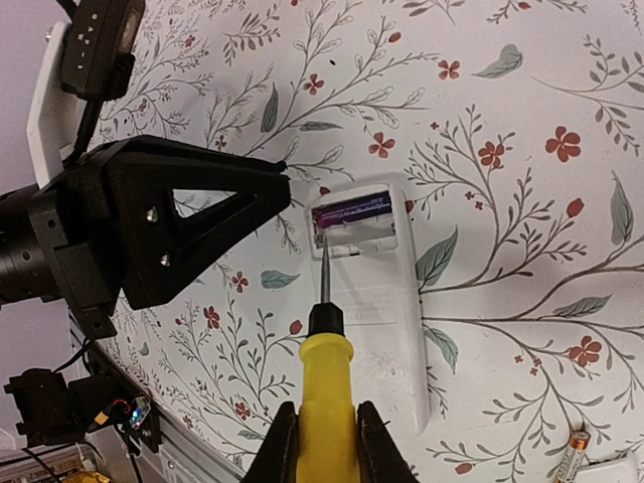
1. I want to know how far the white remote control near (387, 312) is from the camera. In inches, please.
6 inches
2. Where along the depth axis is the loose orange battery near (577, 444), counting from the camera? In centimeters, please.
11 centimeters
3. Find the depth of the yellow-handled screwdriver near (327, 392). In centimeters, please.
9 centimeters
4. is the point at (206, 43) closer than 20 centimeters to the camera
no
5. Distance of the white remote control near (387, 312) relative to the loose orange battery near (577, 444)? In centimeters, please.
12 centimeters
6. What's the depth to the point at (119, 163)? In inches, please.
4 inches
